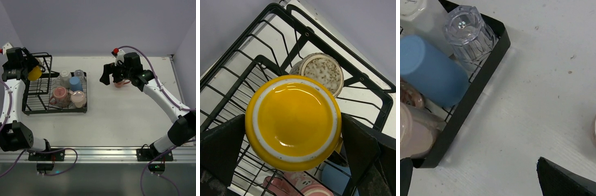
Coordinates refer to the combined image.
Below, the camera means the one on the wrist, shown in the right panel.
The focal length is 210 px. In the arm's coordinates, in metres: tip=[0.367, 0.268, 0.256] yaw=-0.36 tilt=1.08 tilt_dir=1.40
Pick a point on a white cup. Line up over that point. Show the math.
White cup: pixel (414, 7)
Spot straight below the gripper: (521, 162)
Offset right in the image ≈ -0.133 m
Offset up in the image ≈ 0.233 m
Image right, in the arm's axes = (cos(yaw), sin(yaw)) = (cos(-0.36), sin(-0.36)) = (0.936, -0.352)
Image up, in the arm's axes = (-sin(yaw), cos(yaw)) = (0.352, 0.936)
Move = offset right · image right + offset up · image up = -0.133 · (0.936, -0.352) + 0.233 · (0.352, 0.936) = (-0.042, 0.265) m
New position = tip + move = (0.367, 0.268) + (-0.042, 0.265) = (0.325, 0.533) m
Distance to move = √((-0.042)² + 0.265²) = 0.268 m
Lined up before the move (within 0.02 m)? 0.268 ≥ 0.02, so no
